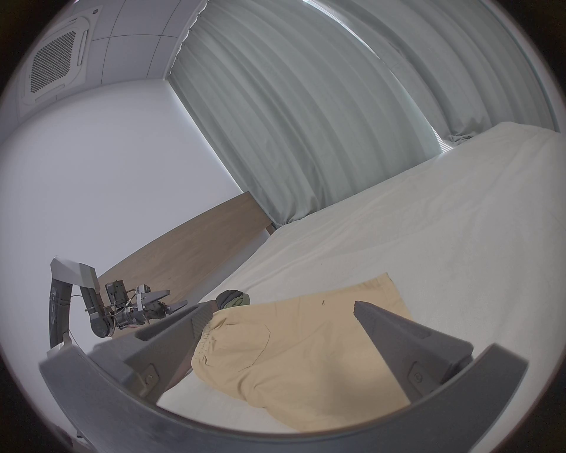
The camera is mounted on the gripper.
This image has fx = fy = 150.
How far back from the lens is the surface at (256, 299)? 0.502m.
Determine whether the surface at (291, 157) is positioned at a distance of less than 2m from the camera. Yes.
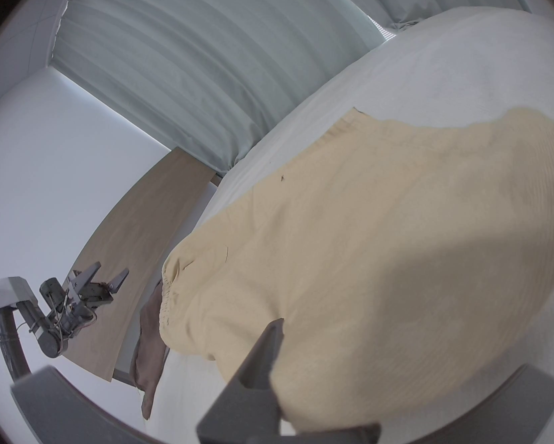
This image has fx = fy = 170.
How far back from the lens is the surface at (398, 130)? 0.134m.
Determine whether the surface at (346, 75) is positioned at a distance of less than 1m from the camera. Yes.
